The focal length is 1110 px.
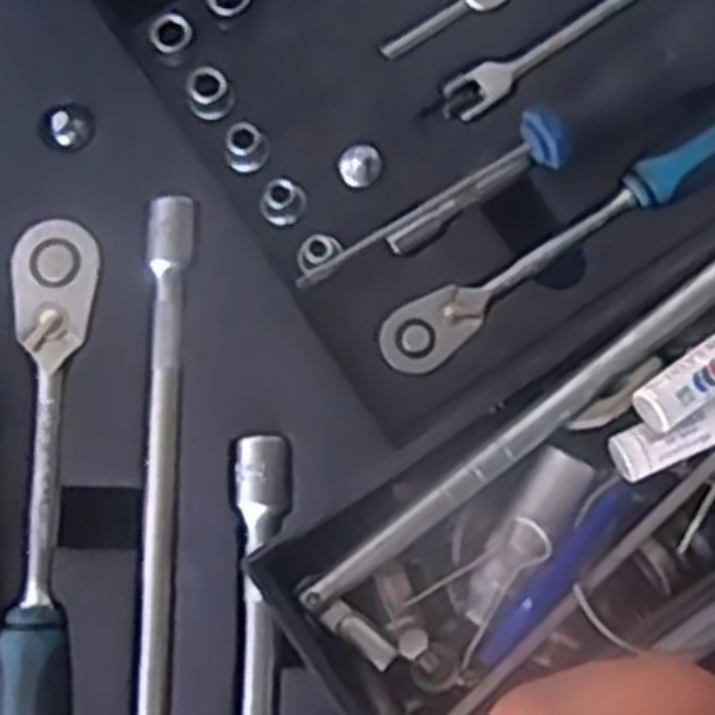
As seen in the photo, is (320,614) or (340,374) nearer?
(320,614)

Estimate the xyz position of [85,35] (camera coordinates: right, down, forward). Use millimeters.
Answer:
(-105, -124, 429)

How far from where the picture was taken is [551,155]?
0.405m

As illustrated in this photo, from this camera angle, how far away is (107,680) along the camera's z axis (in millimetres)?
384

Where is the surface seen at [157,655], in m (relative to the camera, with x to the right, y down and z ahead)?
(-0.071, 0.105, 0.386)

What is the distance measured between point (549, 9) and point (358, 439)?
183mm

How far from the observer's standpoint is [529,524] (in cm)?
34.9

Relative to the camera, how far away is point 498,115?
0.427 metres

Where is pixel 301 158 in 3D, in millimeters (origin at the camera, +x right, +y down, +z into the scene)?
(-21, -75, 421)

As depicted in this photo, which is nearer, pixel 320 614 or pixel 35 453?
pixel 320 614

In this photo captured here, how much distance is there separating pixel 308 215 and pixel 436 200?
48 mm

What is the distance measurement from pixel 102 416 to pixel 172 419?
0.086ft

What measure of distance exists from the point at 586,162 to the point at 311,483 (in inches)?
6.14

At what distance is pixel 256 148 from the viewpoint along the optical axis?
1.375 feet

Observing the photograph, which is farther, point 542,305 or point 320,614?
point 542,305

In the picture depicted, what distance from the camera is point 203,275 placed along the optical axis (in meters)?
0.411

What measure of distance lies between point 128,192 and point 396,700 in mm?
209

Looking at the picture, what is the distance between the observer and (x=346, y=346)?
0.404 metres

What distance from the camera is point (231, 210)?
0.415 meters

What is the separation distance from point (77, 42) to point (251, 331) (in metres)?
0.134

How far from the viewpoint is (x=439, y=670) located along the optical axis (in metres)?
0.359
